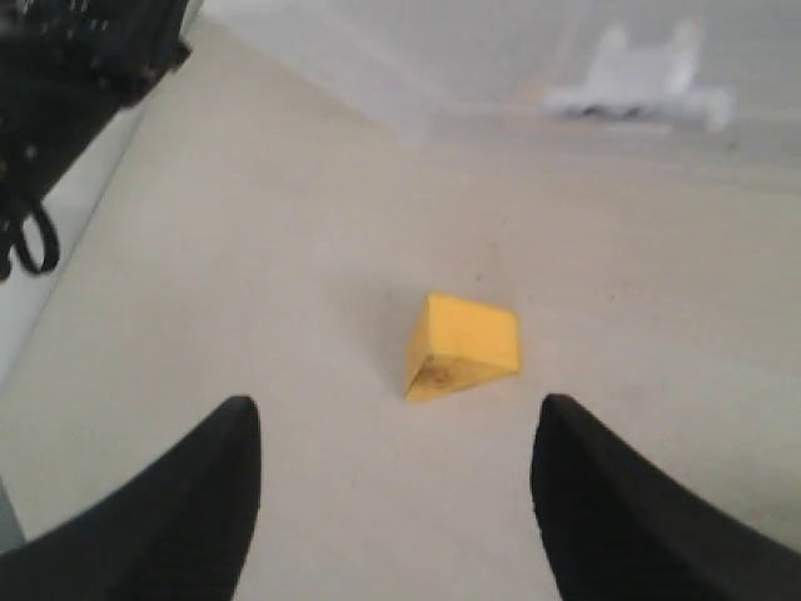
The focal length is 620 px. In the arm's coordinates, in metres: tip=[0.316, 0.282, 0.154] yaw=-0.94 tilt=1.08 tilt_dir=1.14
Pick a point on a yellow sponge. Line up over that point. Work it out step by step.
Yellow sponge: pixel (463, 344)
Going straight down, the gripper lands at: (682, 529)
Error right in the image ≈ -0.065 m
Error up in the image ≈ 0.076 m
Image right, in the arm's axes = (cos(yaw), sin(yaw)) = (cos(-0.94), sin(-0.94)) = (0.590, -0.808)
Image up, in the arm's axes = (-sin(yaw), cos(yaw)) = (0.808, 0.590)
Move = error right × image right + error up × image up = -0.065 × (0.590, -0.808) + 0.076 × (0.808, 0.590) = (0.023, 0.097) m
Target = tip + move = (0.316, 0.282) + (0.023, 0.097) = (0.339, 0.379) m
Distance to move = √(0.023² + 0.097²) = 0.100 m
Lined up before moving (within 0.02 m)? 0.100 ≥ 0.02, so no
